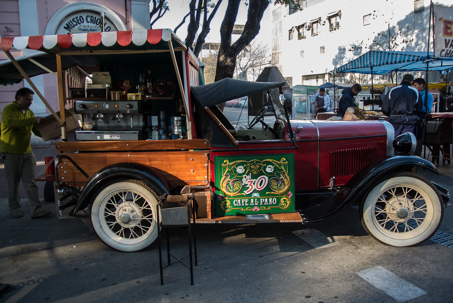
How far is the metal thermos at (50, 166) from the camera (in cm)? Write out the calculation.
Edge pixels: (49, 156), (50, 174)
True size across the view ~ 23.4 cm
Size in pixels = sqrt((50 - 49)**2 + (174 - 156)**2) = 18 px
Focal length ~ 310 px
Distance = focal length * true size / size in pixels = 310 * 23.4 / 18 = 403.0 cm
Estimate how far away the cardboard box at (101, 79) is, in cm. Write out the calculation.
Edge pixels: (91, 79), (111, 79)
True size across the view ~ 26.9 cm
Size in pixels = 111 - 91 = 20 px
Distance = focal length * true size / size in pixels = 310 * 26.9 / 20 = 416.9 cm
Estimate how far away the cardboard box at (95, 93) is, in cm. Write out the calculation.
Edge pixels: (86, 93), (105, 93)
True size across the view ~ 25.7 cm
Size in pixels = 105 - 86 = 19 px
Distance = focal length * true size / size in pixels = 310 * 25.7 / 19 = 419.3 cm
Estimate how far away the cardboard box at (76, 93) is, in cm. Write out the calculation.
Edge pixels: (69, 92), (85, 92)
True size across the view ~ 20.8 cm
Size in pixels = 85 - 69 = 16 px
Distance = focal length * true size / size in pixels = 310 * 20.8 / 16 = 403.0 cm
